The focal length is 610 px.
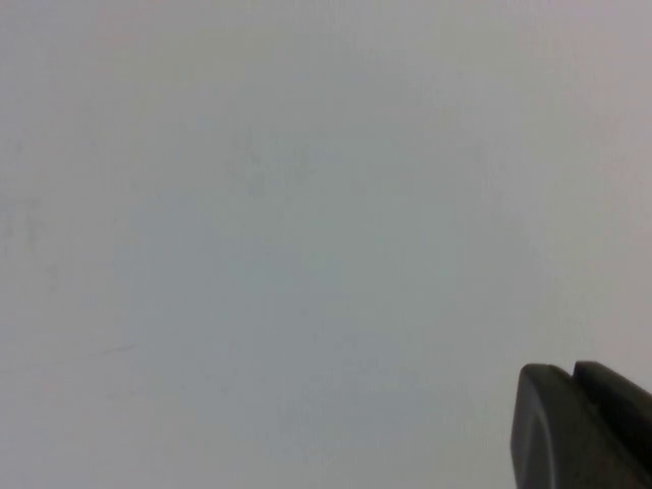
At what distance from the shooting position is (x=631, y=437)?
0.09m
